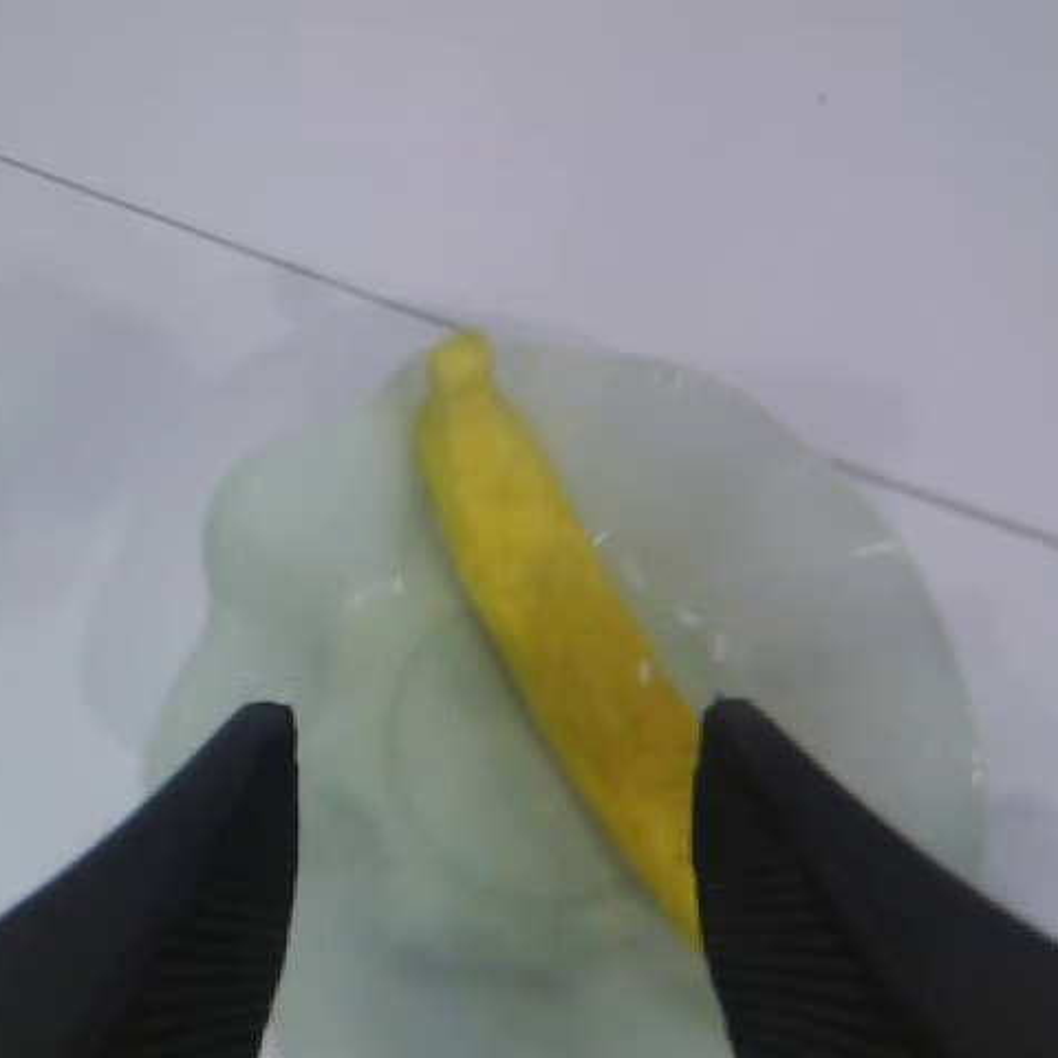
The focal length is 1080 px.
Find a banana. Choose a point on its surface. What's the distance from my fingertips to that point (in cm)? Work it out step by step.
Where the fingertips would meet: pixel (499, 778), depth ≈ 12.0 cm
Banana: pixel (613, 717), depth ≈ 29.3 cm
Forward = object depth - fingertip depth = 29.3 - 12.0 = 17.3 cm
Right of the fingertips ≈ 3.4 cm
Down from the fingertips ≈ 2.9 cm
Straight-line distance = √(forward² + right² + down²) = √(17.3² + 3.4² + 2.9²) = 17.9 cm
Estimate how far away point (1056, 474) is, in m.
0.42
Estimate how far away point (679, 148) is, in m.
0.42
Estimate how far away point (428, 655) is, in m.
0.32
